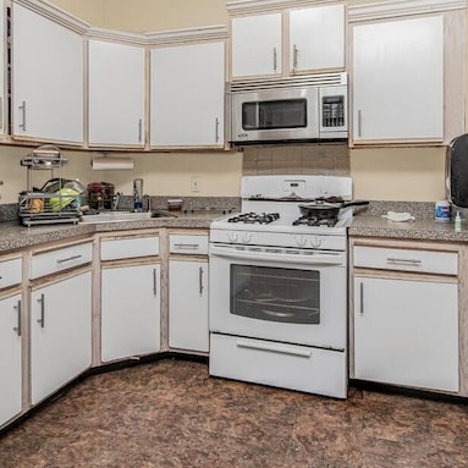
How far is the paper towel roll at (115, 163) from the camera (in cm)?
332.2
